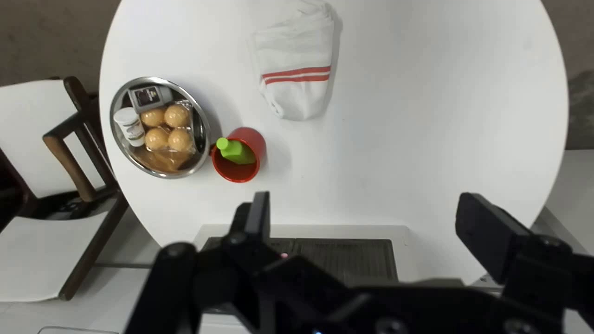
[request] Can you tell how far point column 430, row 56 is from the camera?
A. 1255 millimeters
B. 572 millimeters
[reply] B.
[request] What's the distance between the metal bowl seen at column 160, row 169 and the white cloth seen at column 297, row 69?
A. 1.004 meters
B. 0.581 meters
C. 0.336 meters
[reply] C.
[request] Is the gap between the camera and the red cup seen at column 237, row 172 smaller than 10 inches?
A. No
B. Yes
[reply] A.
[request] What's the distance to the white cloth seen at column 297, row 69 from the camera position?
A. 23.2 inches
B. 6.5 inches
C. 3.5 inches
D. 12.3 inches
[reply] A.
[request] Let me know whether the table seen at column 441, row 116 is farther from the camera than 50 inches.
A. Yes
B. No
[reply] B.
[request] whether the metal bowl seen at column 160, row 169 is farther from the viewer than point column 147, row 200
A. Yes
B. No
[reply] B.
